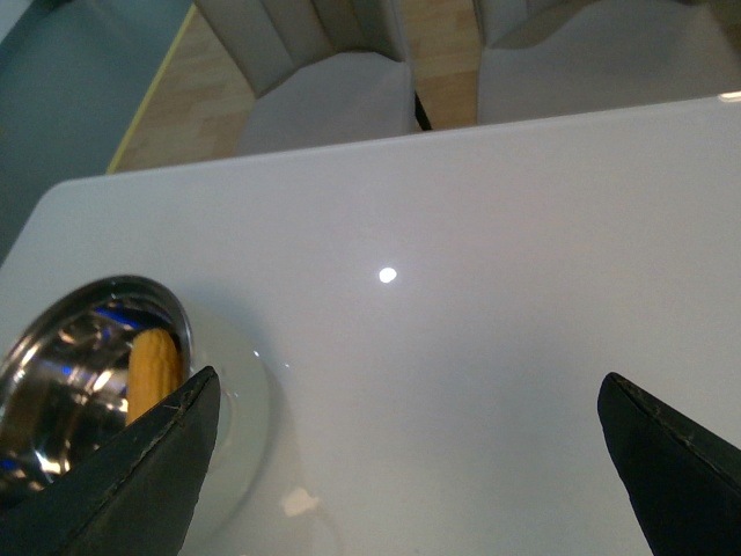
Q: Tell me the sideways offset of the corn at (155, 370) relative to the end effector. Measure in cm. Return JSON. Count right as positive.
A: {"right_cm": -20.1}
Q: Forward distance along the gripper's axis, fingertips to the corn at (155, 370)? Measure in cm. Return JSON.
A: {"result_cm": 24.0}
